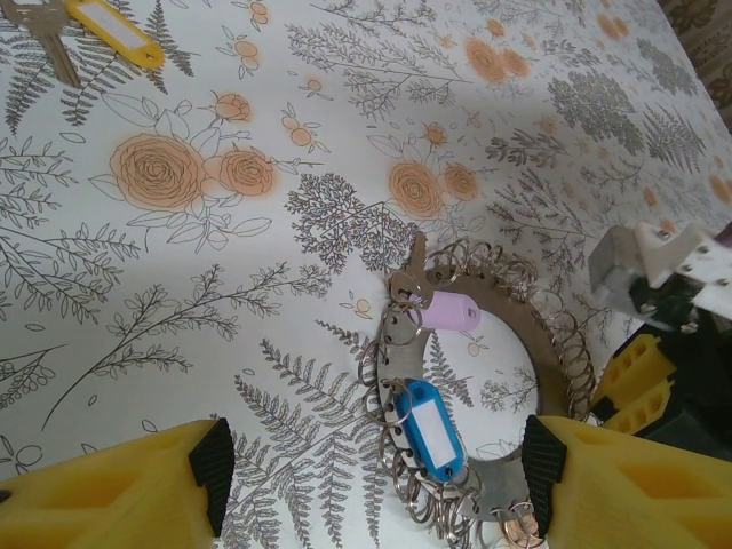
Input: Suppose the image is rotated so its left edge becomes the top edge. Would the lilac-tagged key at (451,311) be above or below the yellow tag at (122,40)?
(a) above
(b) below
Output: b
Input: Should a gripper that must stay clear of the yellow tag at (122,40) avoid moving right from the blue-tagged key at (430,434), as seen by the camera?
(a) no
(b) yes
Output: a
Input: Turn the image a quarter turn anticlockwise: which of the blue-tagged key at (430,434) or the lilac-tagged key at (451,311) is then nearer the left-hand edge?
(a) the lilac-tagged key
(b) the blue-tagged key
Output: a
